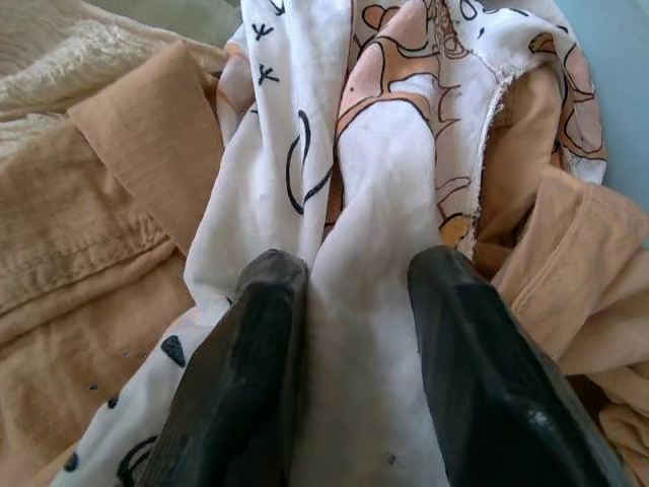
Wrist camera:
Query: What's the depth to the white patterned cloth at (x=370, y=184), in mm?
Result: It's 96 millimeters away.
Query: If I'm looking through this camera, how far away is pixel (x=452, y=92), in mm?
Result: About 131 millimeters from the camera.
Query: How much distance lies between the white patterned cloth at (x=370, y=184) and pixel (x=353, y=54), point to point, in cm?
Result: Around 4.9 centimeters.
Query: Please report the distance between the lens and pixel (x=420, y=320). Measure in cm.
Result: Close to 8.4 centimeters.
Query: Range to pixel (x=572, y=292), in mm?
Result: Approximately 94 millimeters.
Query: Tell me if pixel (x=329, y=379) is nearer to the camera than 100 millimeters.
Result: yes
